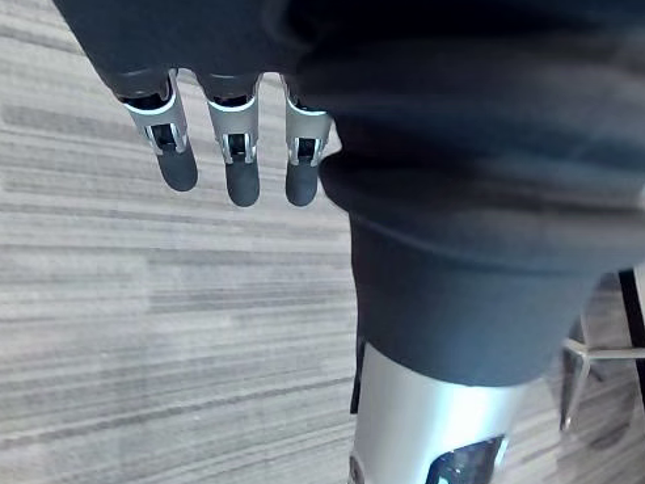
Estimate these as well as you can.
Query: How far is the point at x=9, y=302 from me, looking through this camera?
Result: I'd say 499 mm.
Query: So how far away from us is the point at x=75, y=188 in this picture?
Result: I'd say 562 mm.
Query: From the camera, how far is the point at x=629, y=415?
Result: 1373 mm from the camera.
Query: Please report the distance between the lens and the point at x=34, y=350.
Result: The depth is 505 mm.
